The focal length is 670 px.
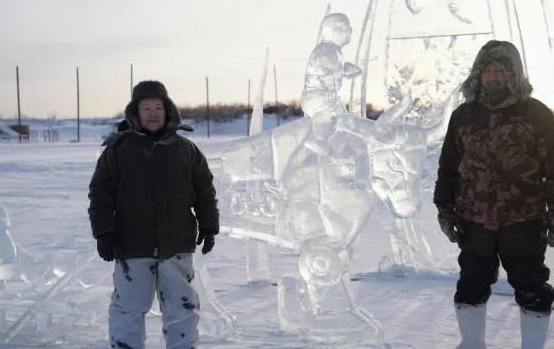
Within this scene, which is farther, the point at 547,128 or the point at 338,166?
the point at 338,166

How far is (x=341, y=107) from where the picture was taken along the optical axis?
4.00 metres

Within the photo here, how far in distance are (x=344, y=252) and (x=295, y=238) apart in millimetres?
303

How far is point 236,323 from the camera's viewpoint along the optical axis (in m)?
3.98

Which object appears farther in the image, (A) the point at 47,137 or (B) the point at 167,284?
(A) the point at 47,137

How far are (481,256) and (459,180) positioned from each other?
383 millimetres

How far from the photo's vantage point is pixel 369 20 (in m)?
5.89

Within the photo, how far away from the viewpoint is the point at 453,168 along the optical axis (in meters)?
3.34

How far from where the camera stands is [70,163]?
19547 millimetres

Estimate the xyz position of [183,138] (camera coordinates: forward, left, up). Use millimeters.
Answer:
(3390, 473, 182)

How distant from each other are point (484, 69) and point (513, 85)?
16 centimetres

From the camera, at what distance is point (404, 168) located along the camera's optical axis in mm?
3953

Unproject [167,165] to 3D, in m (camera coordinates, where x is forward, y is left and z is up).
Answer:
(3.27, 0.53, 0.04)

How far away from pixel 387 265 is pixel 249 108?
38.5 m

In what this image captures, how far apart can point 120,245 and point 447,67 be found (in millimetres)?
3630

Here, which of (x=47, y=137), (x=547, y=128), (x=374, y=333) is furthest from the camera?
(x=47, y=137)

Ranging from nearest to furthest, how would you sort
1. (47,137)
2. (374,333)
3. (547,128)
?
(547,128)
(374,333)
(47,137)

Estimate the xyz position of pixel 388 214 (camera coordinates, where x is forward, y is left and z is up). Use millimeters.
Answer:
(9412, -1564, -560)

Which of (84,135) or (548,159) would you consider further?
(84,135)

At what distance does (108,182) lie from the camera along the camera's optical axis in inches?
128

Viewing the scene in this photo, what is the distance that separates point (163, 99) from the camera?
3334 millimetres

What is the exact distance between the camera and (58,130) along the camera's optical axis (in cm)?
5025

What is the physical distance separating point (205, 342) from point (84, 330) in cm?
72
